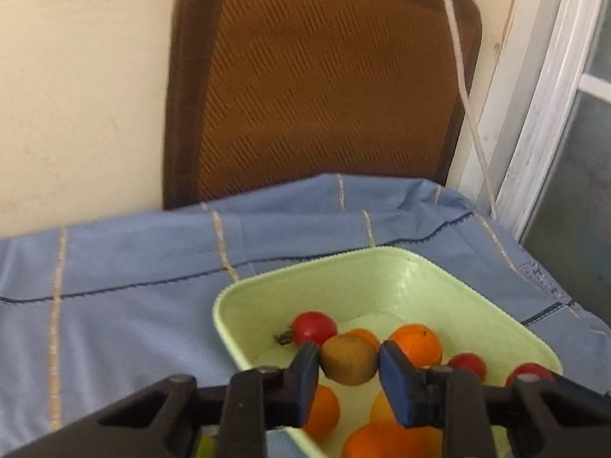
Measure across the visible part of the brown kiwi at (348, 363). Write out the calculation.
True span ≈ 2.0 cm
Edges: (347, 386), (350, 331)
Span in pixels = √((350 − 347)² + (386 − 331)²) = 55 px
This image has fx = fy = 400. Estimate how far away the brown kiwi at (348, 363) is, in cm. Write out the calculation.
Distance = focal length × true span / span in pixels = 400 × 2.0 / 55 = 14.5 cm
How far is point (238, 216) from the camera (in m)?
0.361
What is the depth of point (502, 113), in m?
0.513
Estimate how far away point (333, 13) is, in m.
0.326
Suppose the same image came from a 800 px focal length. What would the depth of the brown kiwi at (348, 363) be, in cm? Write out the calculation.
Distance = focal length × true span / span in pixels = 800 × 2.0 / 55 = 29.1 cm
